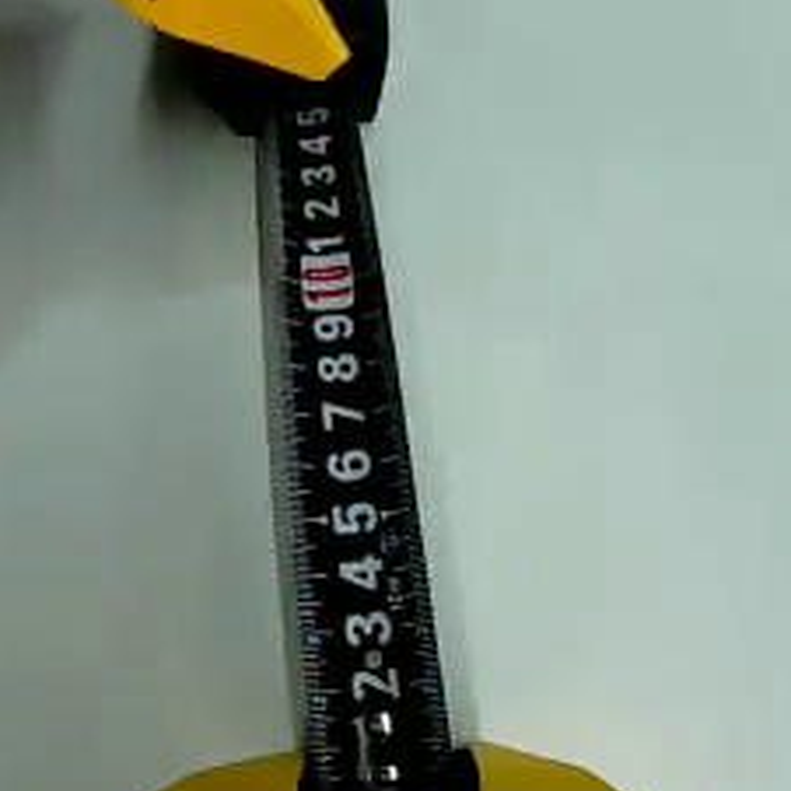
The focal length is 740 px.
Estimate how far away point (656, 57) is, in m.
0.18
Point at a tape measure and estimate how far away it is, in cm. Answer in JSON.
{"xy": [376, 733], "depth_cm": 10.7}
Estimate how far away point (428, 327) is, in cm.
15.6
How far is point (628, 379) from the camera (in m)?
0.15
